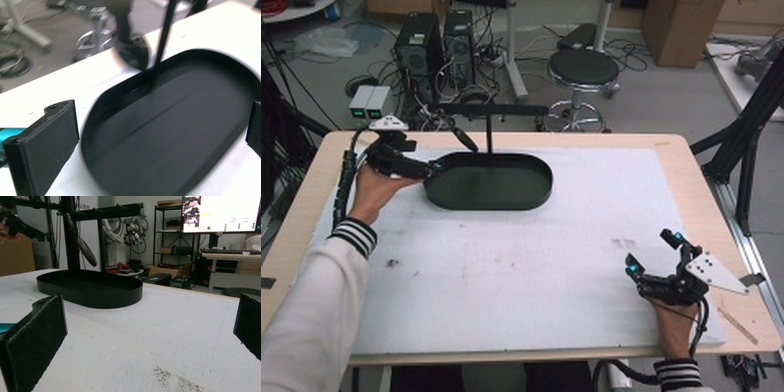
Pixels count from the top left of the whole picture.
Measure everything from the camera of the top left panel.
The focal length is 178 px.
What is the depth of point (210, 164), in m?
0.21
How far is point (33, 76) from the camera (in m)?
1.17
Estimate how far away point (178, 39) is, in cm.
39.4
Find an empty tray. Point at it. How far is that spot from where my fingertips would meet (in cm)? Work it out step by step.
Where the fingertips would meet: at (159, 109), depth ≈ 11.4 cm
Empty tray: at (175, 126), depth ≈ 24.5 cm
Ahead = object depth - fingertip depth = 24.5 - 11.4 = 13.1 cm
Right of the fingertips ≈ 3.4 cm
Down from the fingertips ≈ 3.1 cm
Total distance = sqrt(ahead^2 + right^2 + down^2) = sqrt(13.1^2 + 3.4^2 + 3.1^2) = 13.9 cm
